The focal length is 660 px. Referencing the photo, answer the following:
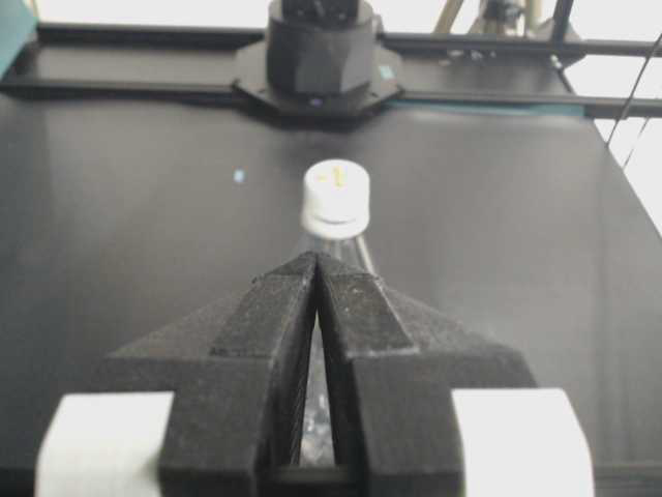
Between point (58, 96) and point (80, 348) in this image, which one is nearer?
point (80, 348)

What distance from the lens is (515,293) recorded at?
1.490 ft

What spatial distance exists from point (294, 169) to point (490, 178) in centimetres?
17.3

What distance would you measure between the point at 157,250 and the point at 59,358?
11.5cm

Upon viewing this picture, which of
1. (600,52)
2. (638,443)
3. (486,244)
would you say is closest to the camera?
(638,443)

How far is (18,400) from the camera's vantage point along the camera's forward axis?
374mm

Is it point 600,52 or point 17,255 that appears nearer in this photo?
point 17,255

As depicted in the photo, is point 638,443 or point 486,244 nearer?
point 638,443

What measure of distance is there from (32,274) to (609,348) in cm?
39.2

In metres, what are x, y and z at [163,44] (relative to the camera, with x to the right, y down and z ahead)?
(-0.183, -0.236, 0.775)

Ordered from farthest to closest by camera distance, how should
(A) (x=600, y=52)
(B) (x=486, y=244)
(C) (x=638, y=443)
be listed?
1. (A) (x=600, y=52)
2. (B) (x=486, y=244)
3. (C) (x=638, y=443)

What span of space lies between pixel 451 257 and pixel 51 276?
287 millimetres

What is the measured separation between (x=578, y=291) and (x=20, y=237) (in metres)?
0.411

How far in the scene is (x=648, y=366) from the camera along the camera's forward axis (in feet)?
1.322

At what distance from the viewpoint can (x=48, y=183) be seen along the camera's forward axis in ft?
1.829

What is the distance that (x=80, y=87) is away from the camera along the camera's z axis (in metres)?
0.675

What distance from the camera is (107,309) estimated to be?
1.427 feet

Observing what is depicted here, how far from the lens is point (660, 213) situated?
0.541 m

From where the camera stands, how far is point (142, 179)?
0.564 meters

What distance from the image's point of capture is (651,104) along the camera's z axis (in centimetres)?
67.3

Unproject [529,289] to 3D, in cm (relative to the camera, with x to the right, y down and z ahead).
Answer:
(14.6, 3.1, 45.8)

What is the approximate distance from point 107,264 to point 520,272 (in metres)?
0.297

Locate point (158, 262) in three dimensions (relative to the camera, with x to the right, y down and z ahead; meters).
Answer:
(-0.115, 0.013, 0.474)
